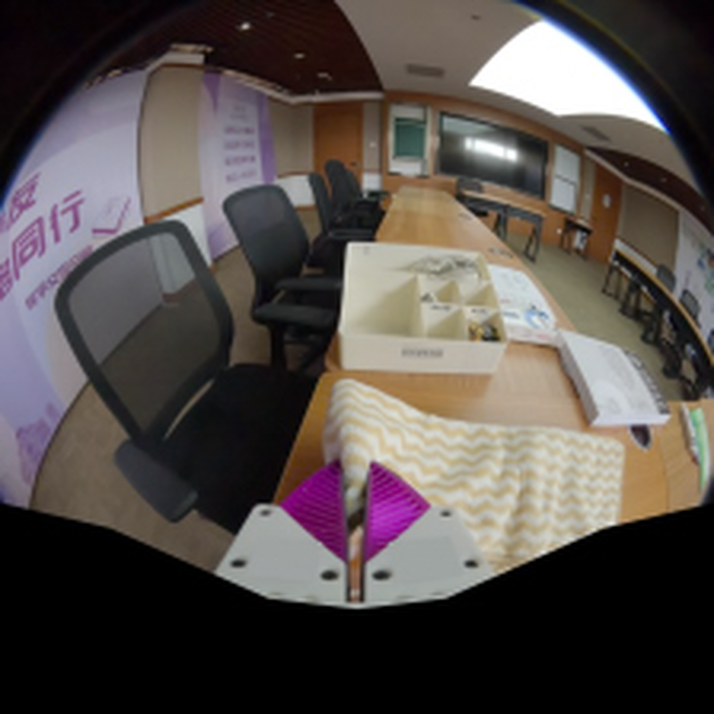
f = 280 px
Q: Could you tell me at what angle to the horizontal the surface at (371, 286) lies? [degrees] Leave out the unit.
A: 56
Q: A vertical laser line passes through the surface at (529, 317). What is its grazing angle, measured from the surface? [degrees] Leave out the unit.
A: 86
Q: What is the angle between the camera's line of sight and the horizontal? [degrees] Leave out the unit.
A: 40
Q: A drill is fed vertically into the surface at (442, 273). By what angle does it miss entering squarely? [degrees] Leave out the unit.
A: 19
